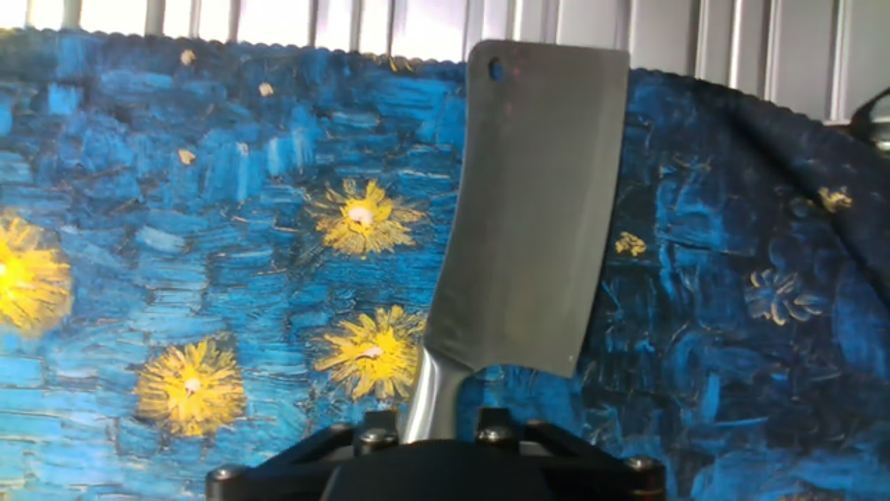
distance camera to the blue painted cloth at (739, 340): 13.3 inches.
